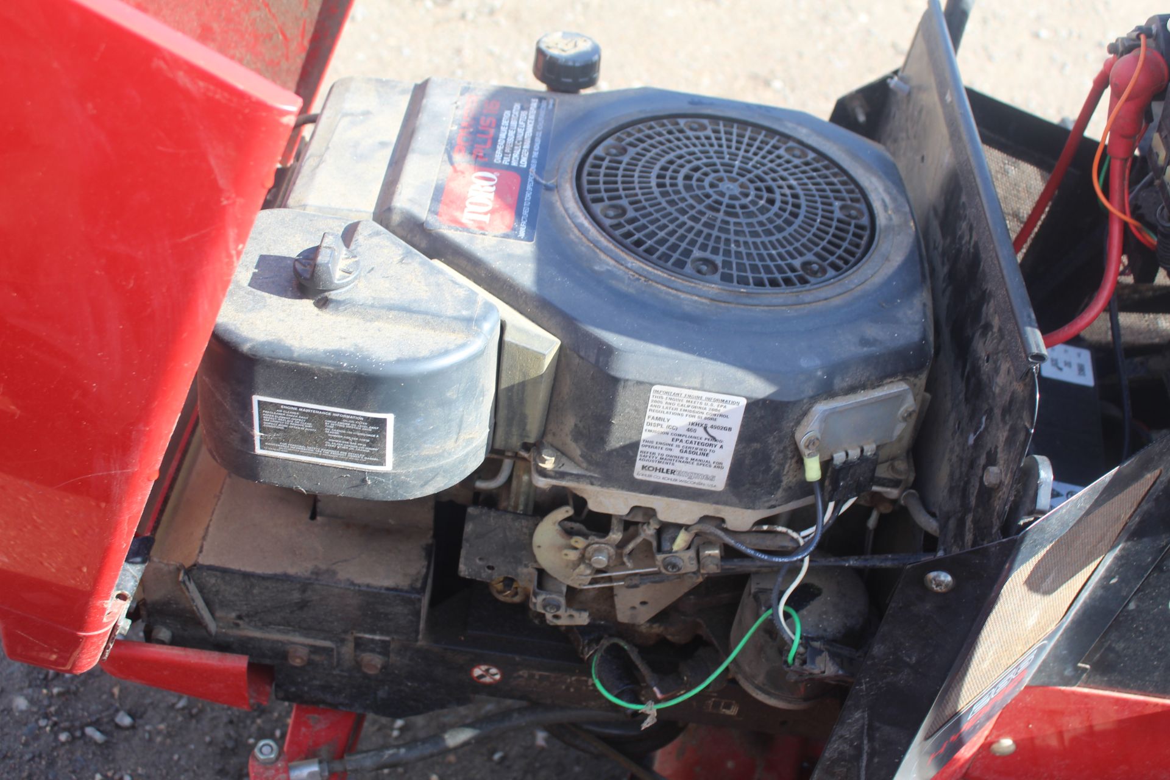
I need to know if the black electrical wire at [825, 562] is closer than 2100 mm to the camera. yes
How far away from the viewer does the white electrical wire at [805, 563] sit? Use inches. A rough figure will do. 41 in
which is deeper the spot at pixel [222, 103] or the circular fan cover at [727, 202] the circular fan cover at [727, 202]
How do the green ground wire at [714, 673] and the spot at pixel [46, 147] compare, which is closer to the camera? the spot at pixel [46, 147]
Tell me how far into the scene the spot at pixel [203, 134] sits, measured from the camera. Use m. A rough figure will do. 0.80 m
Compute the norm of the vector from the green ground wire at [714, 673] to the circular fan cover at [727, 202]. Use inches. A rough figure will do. 13 in
